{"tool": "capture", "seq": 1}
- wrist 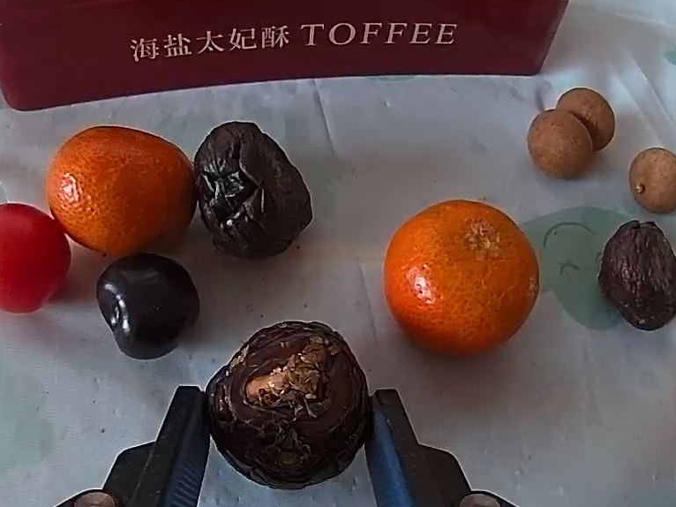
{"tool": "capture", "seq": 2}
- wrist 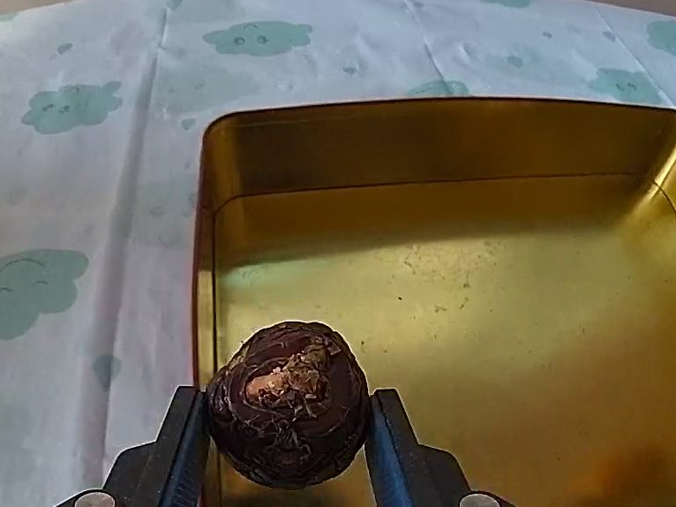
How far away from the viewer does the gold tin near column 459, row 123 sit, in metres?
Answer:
0.207m
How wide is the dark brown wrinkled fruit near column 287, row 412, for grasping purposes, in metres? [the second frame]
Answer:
0.034m
